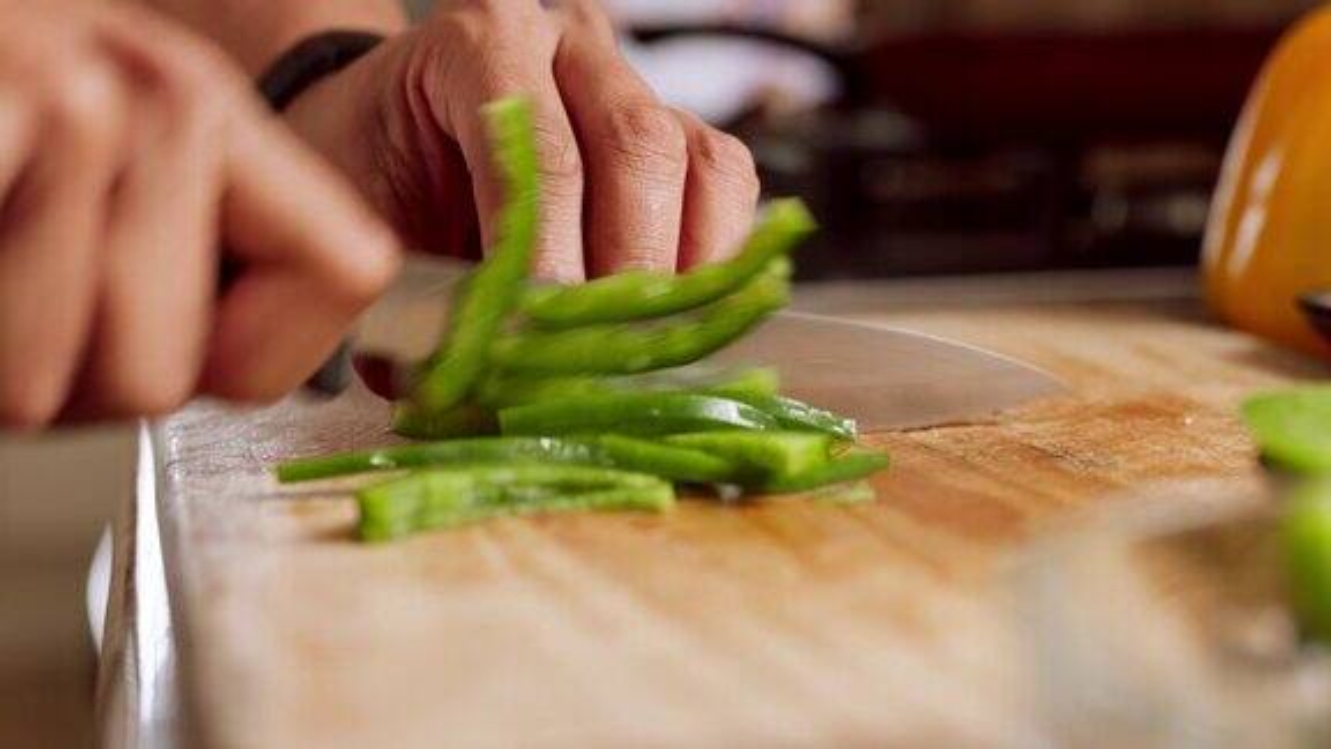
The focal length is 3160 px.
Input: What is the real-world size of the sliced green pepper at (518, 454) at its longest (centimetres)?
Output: 9.2 centimeters
